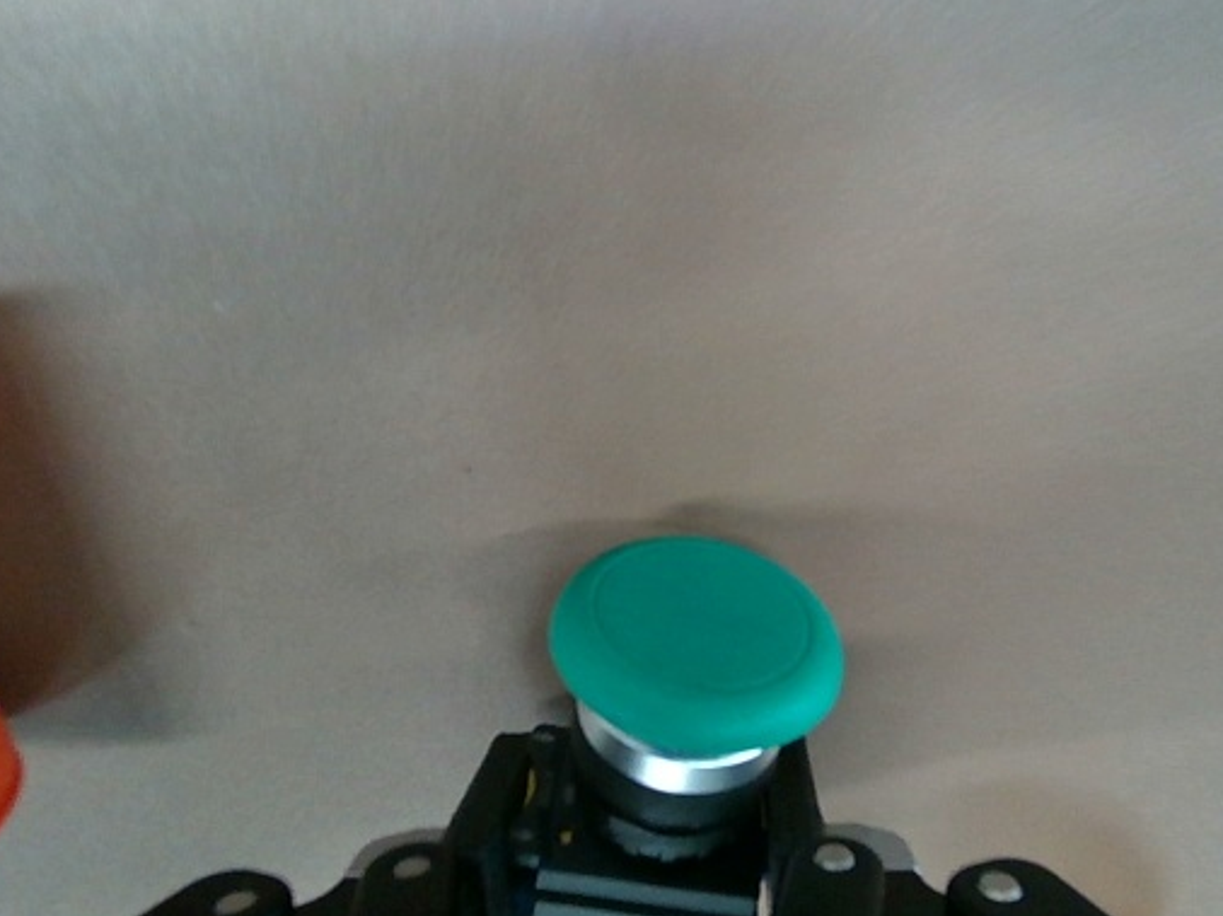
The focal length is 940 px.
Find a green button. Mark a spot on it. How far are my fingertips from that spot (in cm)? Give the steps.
Where the fingertips would meet: at (649, 785), depth ≈ 16.4 cm
Green button: at (687, 639), depth ≈ 12.3 cm
Ahead = object depth - fingertip depth = 12.3 - 16.4 = -4.1 cm
Right of the fingertips ≈ 0.8 cm
Down from the fingertips ≈ -3.5 cm
Distance = √(ahead² + right² + down²) = √((-4.1)² + 0.8² + (-3.5)²) = 5.4 cm
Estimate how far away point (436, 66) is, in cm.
11.5
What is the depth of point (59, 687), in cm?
15.6
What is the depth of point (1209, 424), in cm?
13.6
